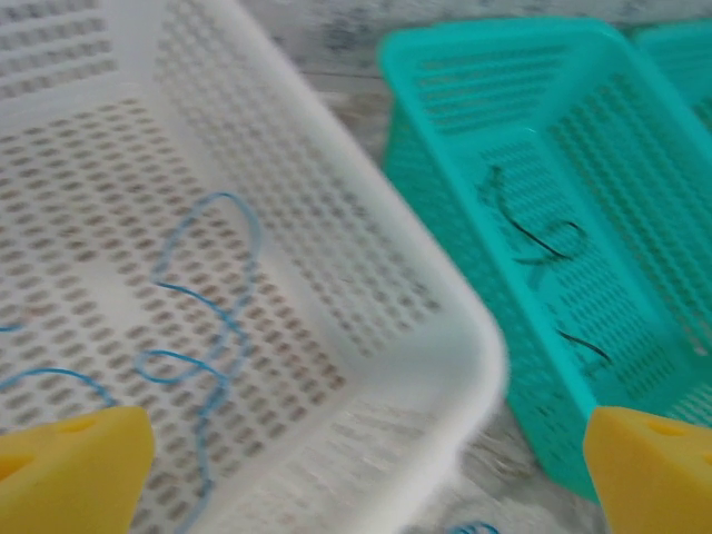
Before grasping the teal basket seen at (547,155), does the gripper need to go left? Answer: No.
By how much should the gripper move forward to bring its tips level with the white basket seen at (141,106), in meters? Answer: ~0.261 m.
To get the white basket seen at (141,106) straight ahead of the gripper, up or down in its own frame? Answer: Up.
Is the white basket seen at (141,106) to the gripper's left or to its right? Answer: Left.
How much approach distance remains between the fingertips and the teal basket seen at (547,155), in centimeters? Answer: ~38.0 cm.
